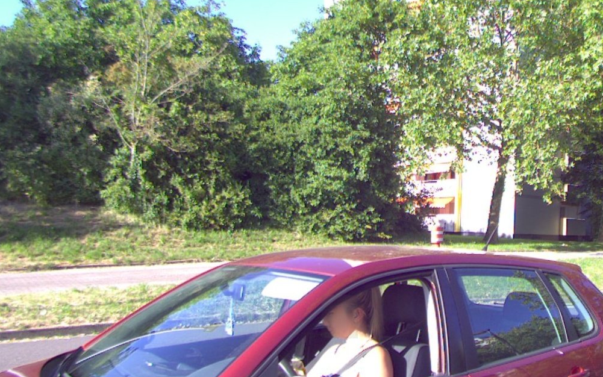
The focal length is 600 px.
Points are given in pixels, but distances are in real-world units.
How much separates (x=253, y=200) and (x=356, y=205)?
393 cm

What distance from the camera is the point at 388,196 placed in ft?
77.6

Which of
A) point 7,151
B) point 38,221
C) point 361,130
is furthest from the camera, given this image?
point 361,130

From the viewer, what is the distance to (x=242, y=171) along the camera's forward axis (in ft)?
74.5

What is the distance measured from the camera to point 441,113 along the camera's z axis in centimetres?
2145

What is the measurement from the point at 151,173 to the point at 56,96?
3.72 m

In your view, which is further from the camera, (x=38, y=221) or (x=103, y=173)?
(x=103, y=173)

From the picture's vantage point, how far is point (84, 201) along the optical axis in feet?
67.7

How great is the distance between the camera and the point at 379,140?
23.7 metres

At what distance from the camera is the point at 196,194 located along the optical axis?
21.0m

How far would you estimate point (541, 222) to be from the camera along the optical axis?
45214mm

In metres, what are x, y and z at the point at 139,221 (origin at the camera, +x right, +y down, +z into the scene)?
(-5.01, 1.03, 19.72)

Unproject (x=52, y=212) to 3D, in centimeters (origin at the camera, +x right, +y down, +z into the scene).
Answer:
(-751, 77, 1958)

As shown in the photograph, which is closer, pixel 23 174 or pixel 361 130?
pixel 23 174

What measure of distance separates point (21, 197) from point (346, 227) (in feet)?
34.5

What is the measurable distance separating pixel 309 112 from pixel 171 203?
6.51 metres

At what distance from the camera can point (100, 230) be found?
61.4 ft

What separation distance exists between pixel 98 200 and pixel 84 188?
20.9 inches

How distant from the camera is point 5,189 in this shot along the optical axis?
20.0m

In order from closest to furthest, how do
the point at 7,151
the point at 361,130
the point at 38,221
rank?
the point at 38,221 < the point at 7,151 < the point at 361,130

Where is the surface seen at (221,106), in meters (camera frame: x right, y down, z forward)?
(-3.00, -3.02, 24.31)

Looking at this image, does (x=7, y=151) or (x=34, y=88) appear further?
(x=34, y=88)

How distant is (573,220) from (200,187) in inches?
1452
